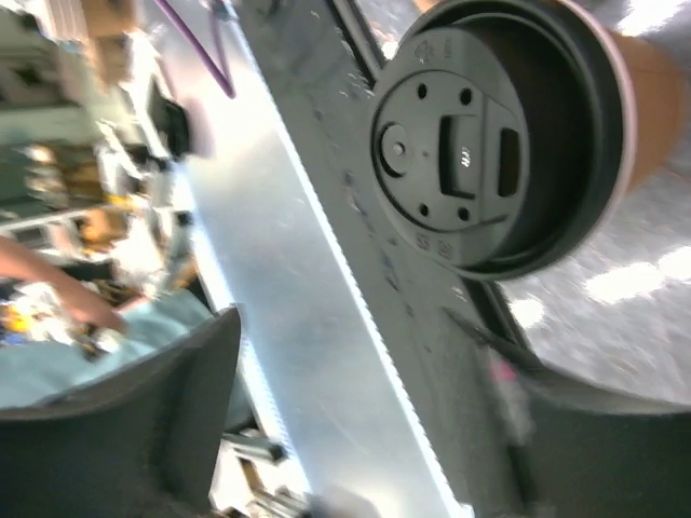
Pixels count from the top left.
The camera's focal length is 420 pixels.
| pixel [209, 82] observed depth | 517 mm. |
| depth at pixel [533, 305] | 244 mm. |
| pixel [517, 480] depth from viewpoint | 70 mm. |
